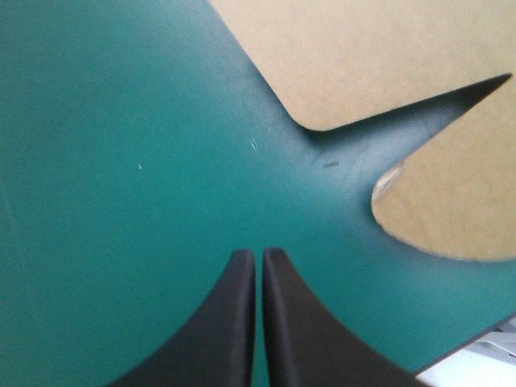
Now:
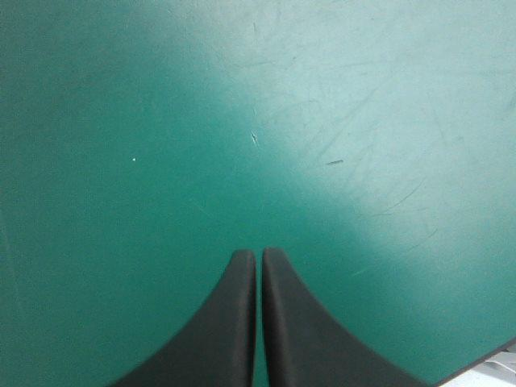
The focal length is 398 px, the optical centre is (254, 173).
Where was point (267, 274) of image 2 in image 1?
on the gripper
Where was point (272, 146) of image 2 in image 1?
[270, 150]
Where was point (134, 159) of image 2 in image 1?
[139, 165]
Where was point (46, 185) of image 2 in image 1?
[54, 192]
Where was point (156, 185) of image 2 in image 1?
[161, 189]
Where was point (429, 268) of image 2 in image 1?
[419, 260]
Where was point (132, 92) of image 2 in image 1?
[137, 102]
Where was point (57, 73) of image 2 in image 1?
[63, 86]
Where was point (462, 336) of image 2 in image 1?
[452, 322]
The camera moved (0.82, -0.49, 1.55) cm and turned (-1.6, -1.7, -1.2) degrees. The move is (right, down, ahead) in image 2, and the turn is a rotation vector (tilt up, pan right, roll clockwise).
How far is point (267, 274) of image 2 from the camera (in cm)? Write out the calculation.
Match in image 1: it moves with the camera, so can't triangulate
Depth ≈ 9.9 cm
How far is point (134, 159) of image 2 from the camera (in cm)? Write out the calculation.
Match in image 1: (139, 165)
Lens distortion: small
Corrected for the turn = (139, 165) rotated by (1.6, 1.7, 1.2) degrees = (152, 152)
Shift in x = 152 − 134 = 18 px
Pixels from centre = 152 − 254 = -102 px
Depth = (focal length × move right − pixels from centre × move ahead) / shift = (398 × 0.82 − (-102) × 1.55) / 18 = (326.36 − (-158.1)) / 18 = 484.46 / 18 = 26.9 cm
